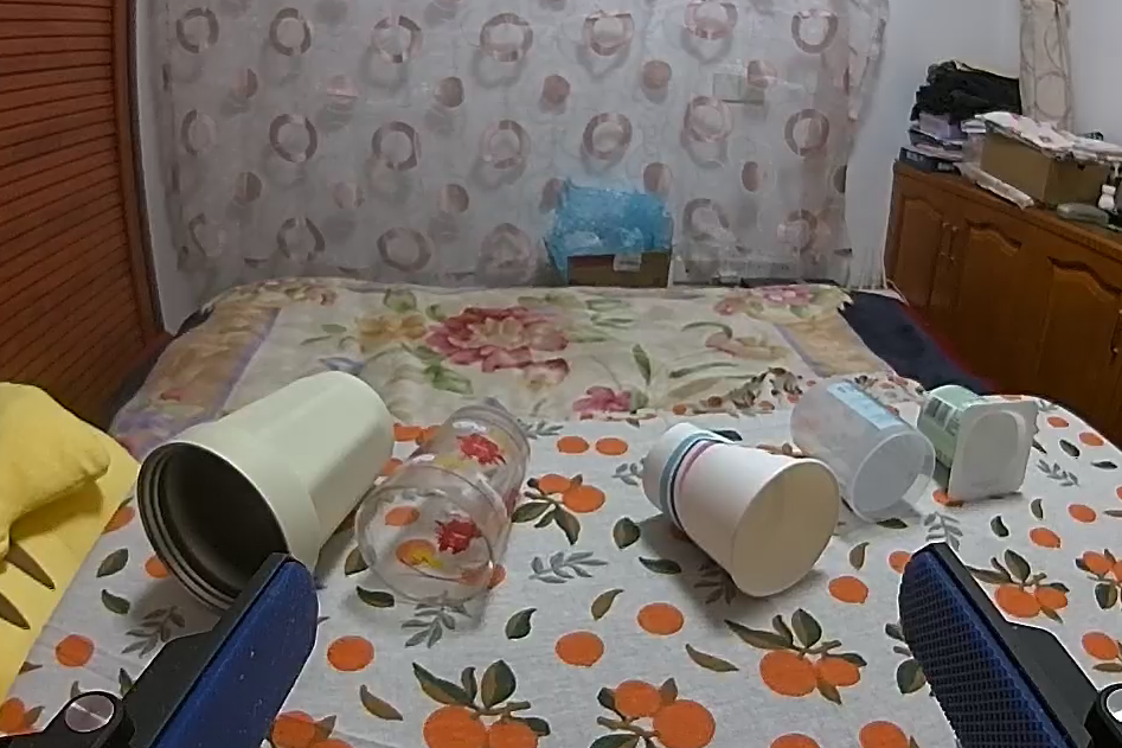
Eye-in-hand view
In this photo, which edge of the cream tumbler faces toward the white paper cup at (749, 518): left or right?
Right
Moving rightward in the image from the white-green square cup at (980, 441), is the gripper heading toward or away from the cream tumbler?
Away from
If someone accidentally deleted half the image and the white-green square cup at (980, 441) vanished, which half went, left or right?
Right
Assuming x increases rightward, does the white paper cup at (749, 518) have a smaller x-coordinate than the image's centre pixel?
No
